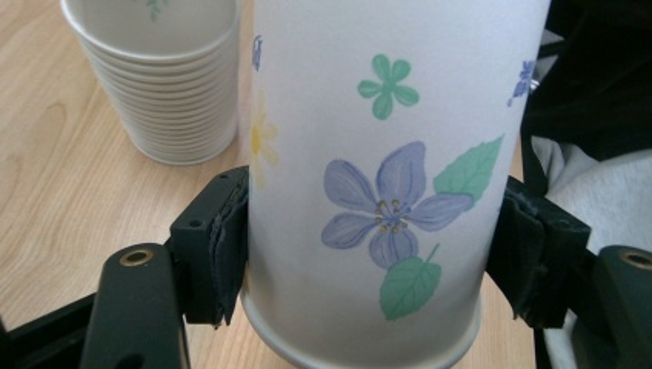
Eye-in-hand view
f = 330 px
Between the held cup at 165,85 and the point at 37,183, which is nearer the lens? The held cup at 165,85 is in front.
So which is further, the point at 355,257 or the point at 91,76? The point at 91,76 is further away.
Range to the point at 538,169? It's 32.1 cm away.
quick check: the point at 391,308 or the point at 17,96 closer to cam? I'd say the point at 391,308.
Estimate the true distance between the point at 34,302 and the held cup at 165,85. The distance is about 13.2 cm.
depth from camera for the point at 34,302 It's 17.0 cm away.
